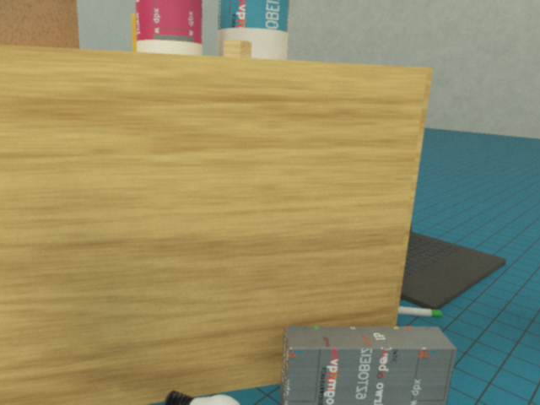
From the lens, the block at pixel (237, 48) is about 441 mm away.
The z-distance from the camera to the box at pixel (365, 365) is 422 mm.
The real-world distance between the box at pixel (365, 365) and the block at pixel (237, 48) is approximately 340 mm.
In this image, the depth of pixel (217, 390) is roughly 464 mm.
